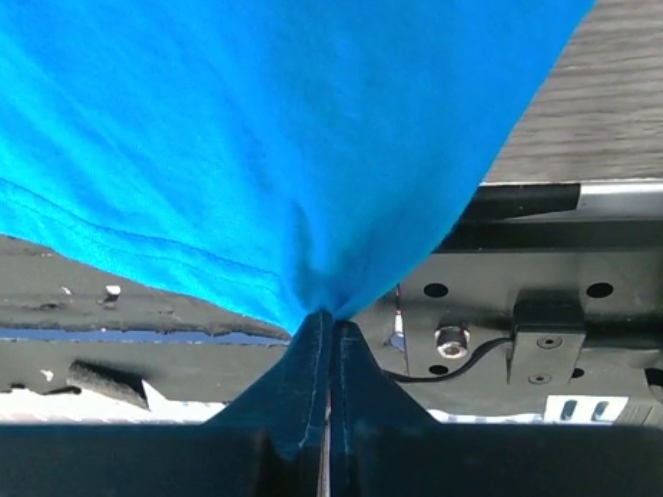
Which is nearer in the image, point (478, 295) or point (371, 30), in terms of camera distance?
point (371, 30)

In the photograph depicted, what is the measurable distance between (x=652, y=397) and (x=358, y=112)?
0.466 feet

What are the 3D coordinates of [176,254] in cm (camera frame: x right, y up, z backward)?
(-4.2, -0.2, -15.3)

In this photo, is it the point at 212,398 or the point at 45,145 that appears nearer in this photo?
the point at 45,145

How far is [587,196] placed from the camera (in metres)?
0.13

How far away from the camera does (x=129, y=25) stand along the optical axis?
0.349 feet

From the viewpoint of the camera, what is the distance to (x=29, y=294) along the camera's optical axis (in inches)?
7.40

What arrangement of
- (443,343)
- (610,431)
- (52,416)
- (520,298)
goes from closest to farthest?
1. (610,431)
2. (520,298)
3. (443,343)
4. (52,416)

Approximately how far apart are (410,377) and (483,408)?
34 mm

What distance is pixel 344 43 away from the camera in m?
0.10

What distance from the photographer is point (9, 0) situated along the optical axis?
0.10 meters

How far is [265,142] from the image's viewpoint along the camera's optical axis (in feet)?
0.40

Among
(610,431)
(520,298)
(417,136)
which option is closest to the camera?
(610,431)

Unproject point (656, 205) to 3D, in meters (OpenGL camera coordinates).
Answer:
(0.074, 0.010, -0.126)

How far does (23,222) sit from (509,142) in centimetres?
12.4

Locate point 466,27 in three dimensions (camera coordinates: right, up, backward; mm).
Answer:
(23, 38, -97)

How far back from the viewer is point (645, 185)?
0.12 metres

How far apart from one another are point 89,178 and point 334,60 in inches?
2.70

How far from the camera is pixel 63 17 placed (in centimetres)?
10.6

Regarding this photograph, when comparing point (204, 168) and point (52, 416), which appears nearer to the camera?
point (204, 168)

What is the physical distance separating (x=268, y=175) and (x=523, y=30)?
0.06 meters

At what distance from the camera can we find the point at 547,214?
0.439ft

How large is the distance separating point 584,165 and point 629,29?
3.1cm
